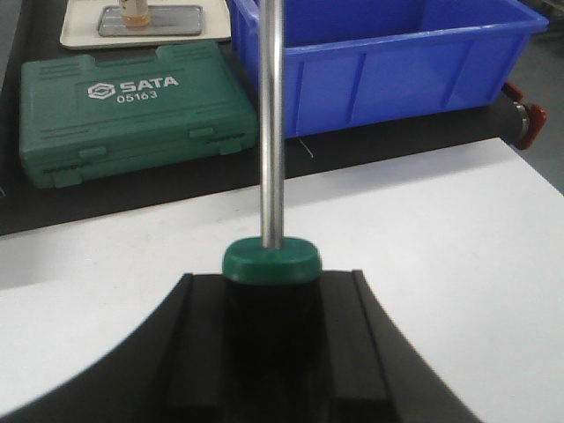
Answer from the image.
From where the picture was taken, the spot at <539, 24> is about 28.3 in away.
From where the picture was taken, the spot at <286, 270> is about 4.1 in away.
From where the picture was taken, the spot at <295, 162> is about 29.2 in away.
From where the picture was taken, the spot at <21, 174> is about 25.2 in away.
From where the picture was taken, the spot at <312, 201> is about 27.8 in away.
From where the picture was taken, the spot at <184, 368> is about 3.1 in away.
